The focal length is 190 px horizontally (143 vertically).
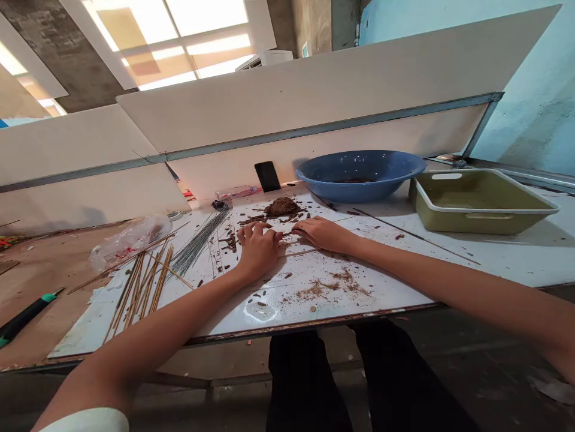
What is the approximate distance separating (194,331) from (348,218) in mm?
488

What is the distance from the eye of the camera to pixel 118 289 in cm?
43.3

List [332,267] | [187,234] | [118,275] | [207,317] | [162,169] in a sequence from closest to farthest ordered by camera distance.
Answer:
[207,317] < [332,267] < [118,275] < [187,234] < [162,169]

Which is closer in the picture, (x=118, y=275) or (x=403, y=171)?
(x=118, y=275)

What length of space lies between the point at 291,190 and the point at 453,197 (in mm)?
517

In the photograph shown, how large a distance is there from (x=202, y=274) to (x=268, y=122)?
25.54 inches

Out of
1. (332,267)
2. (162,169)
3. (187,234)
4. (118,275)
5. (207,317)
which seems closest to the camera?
(207,317)

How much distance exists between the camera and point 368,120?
0.652 metres

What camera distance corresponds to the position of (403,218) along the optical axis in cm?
53.5

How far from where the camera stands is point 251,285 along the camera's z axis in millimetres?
381

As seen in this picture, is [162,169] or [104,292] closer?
[104,292]

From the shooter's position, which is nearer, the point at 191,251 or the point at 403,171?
the point at 191,251

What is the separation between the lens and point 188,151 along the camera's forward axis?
2.113ft

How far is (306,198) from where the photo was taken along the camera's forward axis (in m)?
0.709

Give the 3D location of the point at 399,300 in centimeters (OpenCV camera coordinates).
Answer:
(18.8, 18.9, 33.1)

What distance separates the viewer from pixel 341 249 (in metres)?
0.401

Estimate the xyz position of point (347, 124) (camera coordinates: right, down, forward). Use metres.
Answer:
(0.205, -0.417, 0.658)

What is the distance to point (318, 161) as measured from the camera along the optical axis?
733 mm

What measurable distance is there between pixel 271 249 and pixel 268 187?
479 millimetres

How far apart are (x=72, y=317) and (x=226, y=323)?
0.396 meters

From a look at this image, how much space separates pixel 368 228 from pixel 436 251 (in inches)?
5.83

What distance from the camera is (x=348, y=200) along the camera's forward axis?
25.26 inches

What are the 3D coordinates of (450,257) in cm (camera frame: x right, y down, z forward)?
(32.7, 11.1, 40.4)
